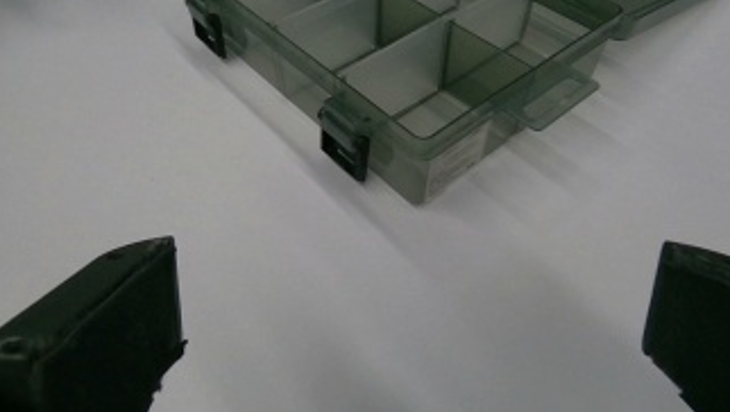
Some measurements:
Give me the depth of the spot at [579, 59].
21.8 cm

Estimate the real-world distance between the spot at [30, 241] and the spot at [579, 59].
24.9 cm

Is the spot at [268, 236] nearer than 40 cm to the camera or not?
yep

